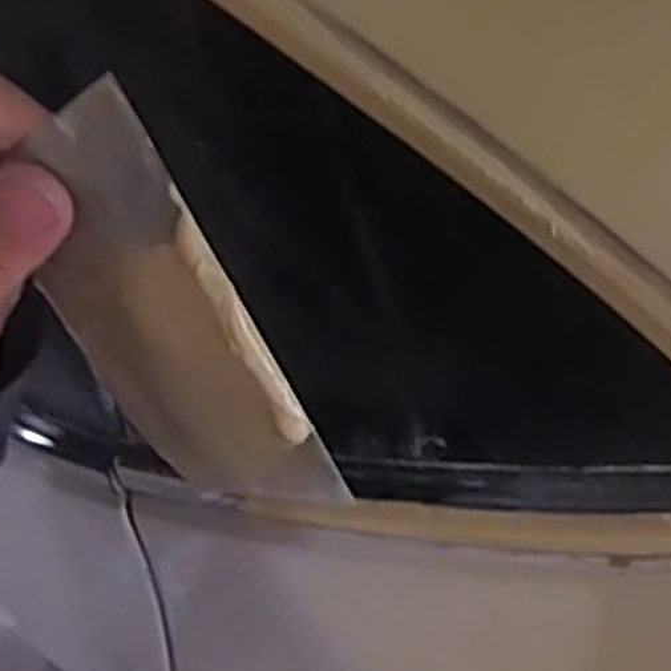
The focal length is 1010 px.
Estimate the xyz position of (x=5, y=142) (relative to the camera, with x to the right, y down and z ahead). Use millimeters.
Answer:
(-84, -49, 266)

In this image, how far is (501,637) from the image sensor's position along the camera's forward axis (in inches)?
13.24

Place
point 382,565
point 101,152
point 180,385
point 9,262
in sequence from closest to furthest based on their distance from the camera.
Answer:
point 101,152, point 9,262, point 180,385, point 382,565

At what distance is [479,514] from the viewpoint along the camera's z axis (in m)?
0.31

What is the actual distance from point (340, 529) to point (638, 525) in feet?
0.37

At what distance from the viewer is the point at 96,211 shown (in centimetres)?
26.7

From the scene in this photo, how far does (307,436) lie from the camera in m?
0.29

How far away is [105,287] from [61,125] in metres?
0.06

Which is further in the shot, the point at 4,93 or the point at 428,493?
the point at 428,493

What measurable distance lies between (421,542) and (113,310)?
0.12 metres

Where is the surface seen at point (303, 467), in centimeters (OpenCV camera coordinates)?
(-0.9, 3.9, 30.8)

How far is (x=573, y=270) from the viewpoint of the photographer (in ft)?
0.79

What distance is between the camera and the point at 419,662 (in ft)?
1.22

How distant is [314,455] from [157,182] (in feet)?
0.32

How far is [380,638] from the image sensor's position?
0.38 meters

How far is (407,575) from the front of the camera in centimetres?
34.7

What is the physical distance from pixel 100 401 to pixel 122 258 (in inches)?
5.78

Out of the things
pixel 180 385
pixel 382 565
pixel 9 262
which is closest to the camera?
pixel 9 262

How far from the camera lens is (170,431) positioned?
33.4 centimetres

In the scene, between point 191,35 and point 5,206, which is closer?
point 5,206

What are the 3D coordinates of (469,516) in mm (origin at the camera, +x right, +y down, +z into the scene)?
(41, 56, 311)

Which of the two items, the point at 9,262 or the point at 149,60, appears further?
the point at 149,60
